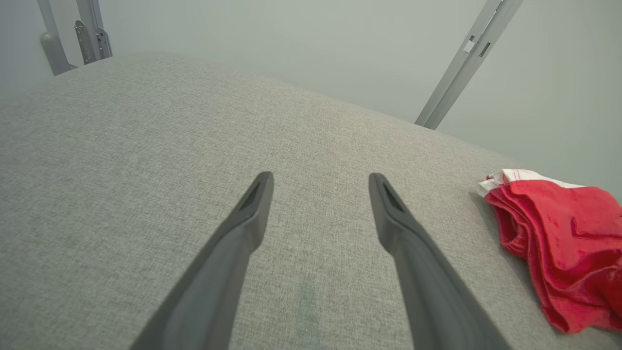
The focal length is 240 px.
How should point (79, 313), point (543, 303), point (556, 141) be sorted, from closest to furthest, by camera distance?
point (79, 313) < point (543, 303) < point (556, 141)

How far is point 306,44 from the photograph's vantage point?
0.628 metres

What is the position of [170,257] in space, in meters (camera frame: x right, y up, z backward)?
(-0.088, -0.057, -0.145)

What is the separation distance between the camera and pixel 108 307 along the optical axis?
0.395ft

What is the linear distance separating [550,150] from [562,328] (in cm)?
77.1

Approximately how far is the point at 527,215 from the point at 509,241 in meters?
0.030

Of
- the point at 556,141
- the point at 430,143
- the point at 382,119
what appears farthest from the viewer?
the point at 556,141

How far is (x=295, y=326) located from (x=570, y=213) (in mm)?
254

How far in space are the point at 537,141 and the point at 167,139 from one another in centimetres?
93.6

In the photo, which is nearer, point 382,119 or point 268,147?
point 268,147

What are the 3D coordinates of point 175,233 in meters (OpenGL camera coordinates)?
(-0.091, -0.045, -0.156)

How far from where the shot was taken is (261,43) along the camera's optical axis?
646 mm

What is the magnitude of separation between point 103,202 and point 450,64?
0.731 m

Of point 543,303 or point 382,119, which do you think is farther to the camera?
point 382,119

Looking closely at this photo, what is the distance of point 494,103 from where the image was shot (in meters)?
0.643

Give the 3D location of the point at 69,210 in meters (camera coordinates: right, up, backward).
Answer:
(-0.160, -0.029, -0.149)

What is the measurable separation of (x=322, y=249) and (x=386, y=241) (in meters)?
0.100

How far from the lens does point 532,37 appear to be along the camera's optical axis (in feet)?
1.761

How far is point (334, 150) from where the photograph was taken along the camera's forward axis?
264 mm

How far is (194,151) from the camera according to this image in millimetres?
213

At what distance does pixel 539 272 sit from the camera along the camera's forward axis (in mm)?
185

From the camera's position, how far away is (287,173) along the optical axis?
0.720 ft

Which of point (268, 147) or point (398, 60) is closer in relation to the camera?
point (268, 147)
